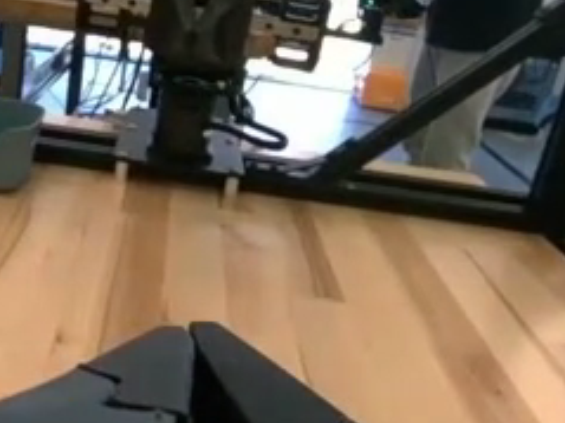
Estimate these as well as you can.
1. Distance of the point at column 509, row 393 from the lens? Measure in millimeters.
499
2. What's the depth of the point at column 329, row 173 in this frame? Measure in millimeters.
774
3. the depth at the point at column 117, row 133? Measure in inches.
31.7
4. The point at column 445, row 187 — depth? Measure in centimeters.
83.8
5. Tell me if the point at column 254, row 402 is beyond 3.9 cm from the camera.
yep
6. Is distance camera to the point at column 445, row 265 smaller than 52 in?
yep
